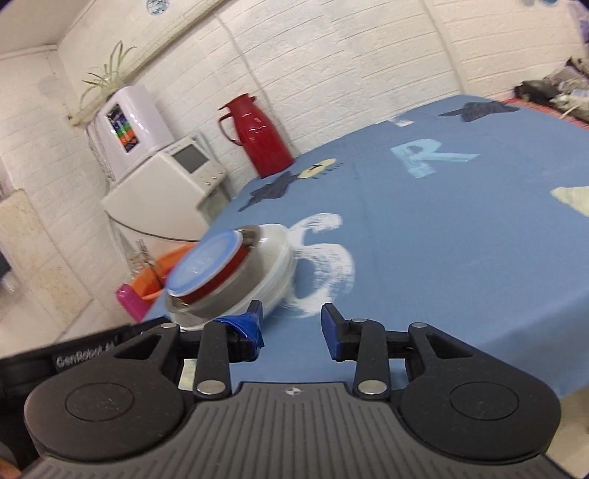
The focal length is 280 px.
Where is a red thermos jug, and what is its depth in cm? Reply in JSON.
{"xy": [267, 150], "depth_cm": 86.4}
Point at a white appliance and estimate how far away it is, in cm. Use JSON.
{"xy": [127, 132], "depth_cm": 77.0}
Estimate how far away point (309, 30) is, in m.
0.724
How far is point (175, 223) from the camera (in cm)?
91.3
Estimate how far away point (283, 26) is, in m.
0.724
